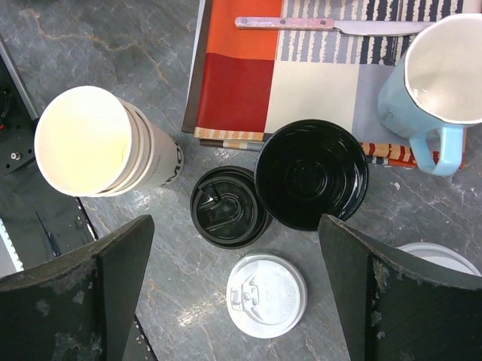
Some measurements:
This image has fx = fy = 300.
Edge to edge, how wide is the round white plastic lid at pixel (266, 295)? -> 9 cm
How far apart are the round black plastic lid at pixel (229, 207) and the round white plastic lid at pixel (266, 295) in real space, point to point? -> 11 cm
